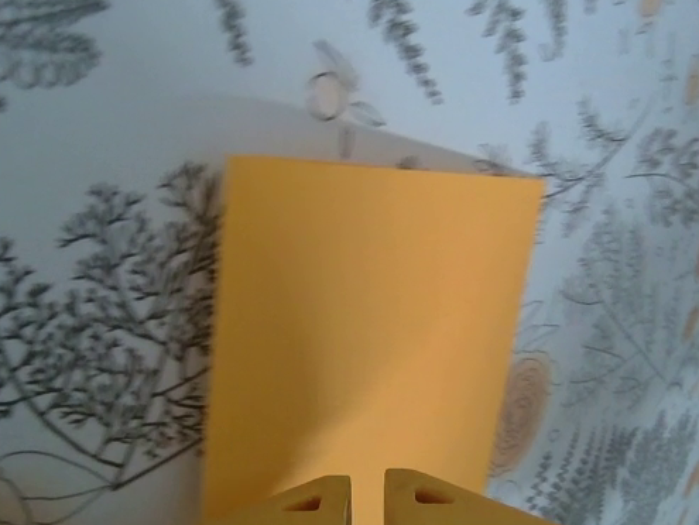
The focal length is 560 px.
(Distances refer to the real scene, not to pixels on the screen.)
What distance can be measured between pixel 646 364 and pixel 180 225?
23.6cm

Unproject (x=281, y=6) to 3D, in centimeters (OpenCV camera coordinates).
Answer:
(-1.0, -3.7, 8.2)

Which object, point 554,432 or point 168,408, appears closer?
point 168,408

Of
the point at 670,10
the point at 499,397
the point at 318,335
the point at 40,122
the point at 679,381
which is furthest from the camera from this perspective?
the point at 679,381

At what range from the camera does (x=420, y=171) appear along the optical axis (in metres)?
0.110

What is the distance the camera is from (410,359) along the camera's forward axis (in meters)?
0.121

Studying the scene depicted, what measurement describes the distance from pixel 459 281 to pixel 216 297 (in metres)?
0.063

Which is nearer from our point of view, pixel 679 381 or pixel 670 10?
pixel 670 10

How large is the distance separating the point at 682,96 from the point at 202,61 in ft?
0.623

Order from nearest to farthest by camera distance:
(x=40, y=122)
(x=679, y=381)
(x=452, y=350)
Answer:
(x=40, y=122) → (x=452, y=350) → (x=679, y=381)

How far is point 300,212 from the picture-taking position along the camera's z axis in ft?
0.301

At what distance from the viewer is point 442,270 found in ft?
0.401

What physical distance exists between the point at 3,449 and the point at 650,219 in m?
0.211

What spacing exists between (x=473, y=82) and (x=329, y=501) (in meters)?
0.085

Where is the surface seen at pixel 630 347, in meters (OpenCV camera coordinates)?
(0.116, 0.035, 0.225)

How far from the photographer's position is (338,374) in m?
0.106

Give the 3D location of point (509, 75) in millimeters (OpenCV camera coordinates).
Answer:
(35, -41, 124)

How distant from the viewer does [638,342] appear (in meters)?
0.230

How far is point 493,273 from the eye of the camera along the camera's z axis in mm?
138

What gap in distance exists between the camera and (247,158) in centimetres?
8.3

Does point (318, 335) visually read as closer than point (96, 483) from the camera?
No

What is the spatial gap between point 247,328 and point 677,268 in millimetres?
224

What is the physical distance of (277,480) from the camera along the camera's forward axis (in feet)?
0.332
